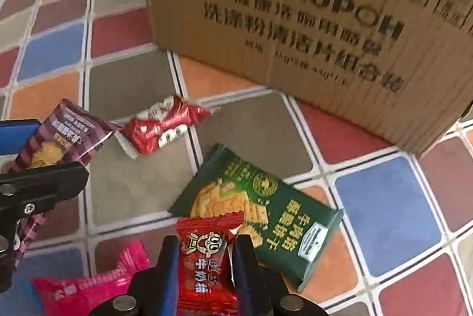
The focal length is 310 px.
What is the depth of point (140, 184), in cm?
18.4
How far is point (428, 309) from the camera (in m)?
0.135
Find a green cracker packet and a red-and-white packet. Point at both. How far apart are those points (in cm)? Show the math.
Green cracker packet: at (252, 207), depth ≈ 16.4 cm
Red-and-white packet: at (162, 128), depth ≈ 18.3 cm
Gap in the image plane ≈ 6.7 cm
Depth gap = 18.3 − 16.4 = 1.9 cm
Distance = √(gap in the image plane² + depth gap²) = √(6.7² + 1.9²) = 7.0 cm
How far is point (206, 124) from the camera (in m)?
0.205
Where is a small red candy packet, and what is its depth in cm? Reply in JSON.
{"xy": [207, 267], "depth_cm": 10.5}
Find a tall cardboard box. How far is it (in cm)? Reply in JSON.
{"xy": [302, 6], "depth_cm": 14.6}
